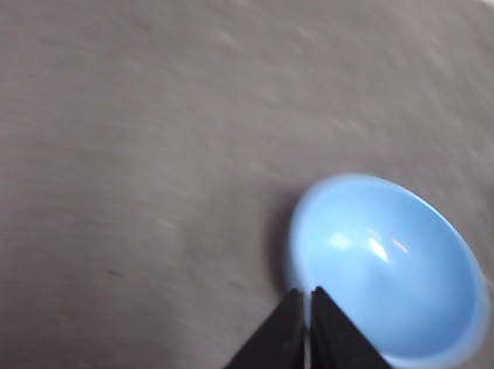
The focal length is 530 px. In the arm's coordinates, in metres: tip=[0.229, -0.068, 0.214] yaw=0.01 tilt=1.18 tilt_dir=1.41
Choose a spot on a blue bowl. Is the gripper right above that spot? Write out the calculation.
Blue bowl: pixel (388, 270)
Where the gripper would land: below the image
Gap right in the image ≈ 0.134 m
Gap up in the image ≈ 0.160 m
Image right, in the arm's axes = (cos(yaw), sin(yaw)) = (cos(0.01), sin(0.01)) = (1.000, 0.010)
Image up, in the arm's axes = (-sin(yaw), cos(yaw)) = (-0.010, 1.000)
Move = gap right × image right + gap up × image up = 0.134 × (1.000, 0.010) + 0.160 × (-0.010, 1.000) = (0.132, 0.161) m
Goal = tip + move = (0.229, -0.068) + (0.132, 0.161) = (0.361, 0.093) m
Length of the move = √(0.132² + 0.161²) = 0.208 m
Lined up (within 0.02 m)? 0.208 ≥ 0.02, so no
